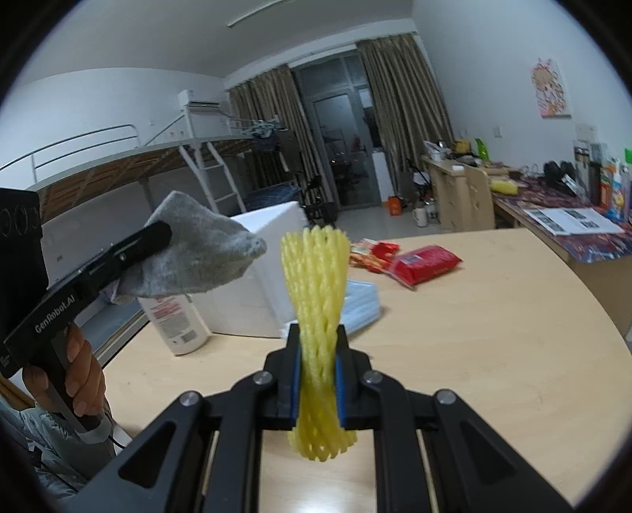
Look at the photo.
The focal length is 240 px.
[request] Could you estimate how far the wooden table at (x=493, y=336) is from the camera? (in cm)
[reply] 23 centimeters or so.
[request] Compared with the spot at pixel (x=468, y=127), is the cloth at (x=197, y=248) closer to the camera?
[reply] Yes
[request] For my depth test, please say which of the spot at pixel (x=282, y=450) and the spot at pixel (x=256, y=94) is the farther object.
[reply] The spot at pixel (x=256, y=94) is deeper.
[request] Looking at this photo, what's the depth of the spot at pixel (x=520, y=220)? (in cm)
[reply] Depth: 53 centimeters.
[request] How far is the spot at pixel (x=328, y=366) from me, looking through this camera? (in cm)
[reply] 9 centimeters, roughly.
[request] the depth at the spot at pixel (x=304, y=141)? (in cm)
[reply] Around 343 centimeters.
[request] what is distance of the spot at pixel (x=402, y=84) to the camera
(in cm)
[reply] Looks like 257 centimeters.
[request] The wooden table at (x=493, y=336) is how far from the cloth at (x=197, y=248)? (in cm)
[reply] Around 33 centimeters, point to point.
